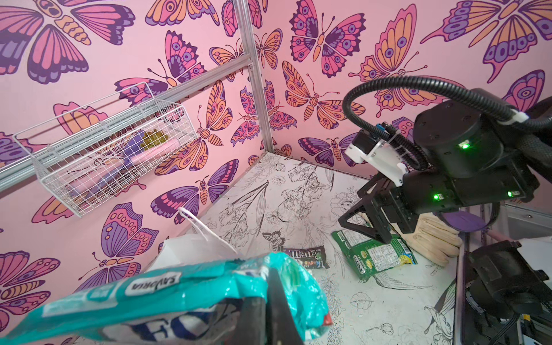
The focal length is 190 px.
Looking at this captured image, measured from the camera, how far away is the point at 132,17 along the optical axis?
0.48 metres

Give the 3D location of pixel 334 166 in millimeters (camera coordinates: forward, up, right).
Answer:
(844, 9, 294)

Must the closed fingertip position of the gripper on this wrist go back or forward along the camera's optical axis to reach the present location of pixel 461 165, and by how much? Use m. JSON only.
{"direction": "forward", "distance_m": 0.101}

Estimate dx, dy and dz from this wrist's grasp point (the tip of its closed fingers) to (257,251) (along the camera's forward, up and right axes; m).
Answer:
(0.485, -0.180, -0.029)

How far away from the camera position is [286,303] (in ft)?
0.23

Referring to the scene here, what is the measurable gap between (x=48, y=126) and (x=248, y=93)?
60.8cm

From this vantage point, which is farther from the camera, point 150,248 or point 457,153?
point 150,248

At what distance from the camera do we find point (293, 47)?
658 mm

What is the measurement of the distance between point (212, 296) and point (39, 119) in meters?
0.56

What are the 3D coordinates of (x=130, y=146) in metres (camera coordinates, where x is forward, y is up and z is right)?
(0.428, 0.047, -0.302)

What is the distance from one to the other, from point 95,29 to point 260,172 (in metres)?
0.64

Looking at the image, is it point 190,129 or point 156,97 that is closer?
point 156,97

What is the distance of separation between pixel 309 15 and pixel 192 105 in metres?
0.45

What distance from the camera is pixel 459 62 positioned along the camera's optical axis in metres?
0.44

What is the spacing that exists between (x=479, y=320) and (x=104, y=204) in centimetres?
86.8

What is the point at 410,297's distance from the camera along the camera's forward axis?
0.43m

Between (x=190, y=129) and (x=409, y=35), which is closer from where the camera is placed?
(x=409, y=35)

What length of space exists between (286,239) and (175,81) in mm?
563

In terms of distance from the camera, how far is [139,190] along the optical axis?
1.870 ft

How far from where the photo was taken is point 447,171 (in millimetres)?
210

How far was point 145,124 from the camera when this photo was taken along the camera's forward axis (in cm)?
52.0

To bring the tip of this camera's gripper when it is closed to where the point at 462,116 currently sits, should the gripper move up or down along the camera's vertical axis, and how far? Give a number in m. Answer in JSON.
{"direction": "up", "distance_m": 0.098}

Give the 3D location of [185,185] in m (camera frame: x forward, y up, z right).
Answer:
(0.687, -0.056, -0.288)

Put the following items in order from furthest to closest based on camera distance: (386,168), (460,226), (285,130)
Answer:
(285,130), (460,226), (386,168)

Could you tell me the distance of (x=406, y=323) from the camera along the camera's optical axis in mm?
396

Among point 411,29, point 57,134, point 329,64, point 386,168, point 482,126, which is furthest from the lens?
point 329,64

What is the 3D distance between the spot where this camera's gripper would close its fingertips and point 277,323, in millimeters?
34
